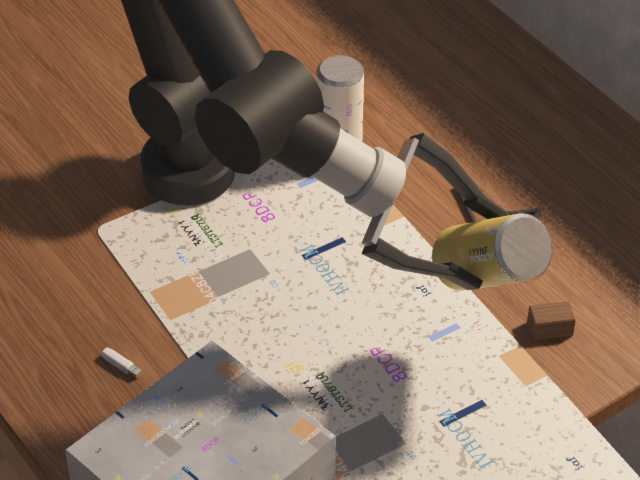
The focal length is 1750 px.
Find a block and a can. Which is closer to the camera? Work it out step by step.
Block: at (551, 320), depth ≈ 183.2 cm
Can: at (496, 250), depth ≈ 165.6 cm
Compare the depths: 165.6 < 183.2
Closer to the camera: can
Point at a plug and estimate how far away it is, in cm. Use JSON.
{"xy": [120, 362], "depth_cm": 181.3}
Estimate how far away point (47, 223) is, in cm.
196.7
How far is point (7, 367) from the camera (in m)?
1.82
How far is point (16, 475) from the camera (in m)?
2.60
